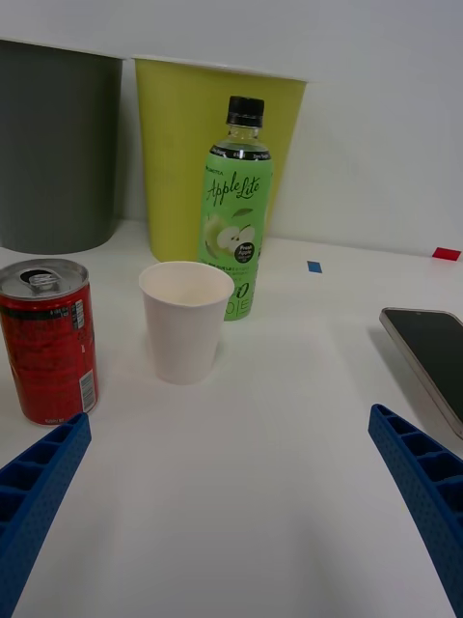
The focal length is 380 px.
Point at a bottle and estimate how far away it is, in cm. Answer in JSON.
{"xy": [236, 177], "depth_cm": 31.8}
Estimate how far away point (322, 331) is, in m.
0.40
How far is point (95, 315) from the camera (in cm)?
38.1
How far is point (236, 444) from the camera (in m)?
0.26
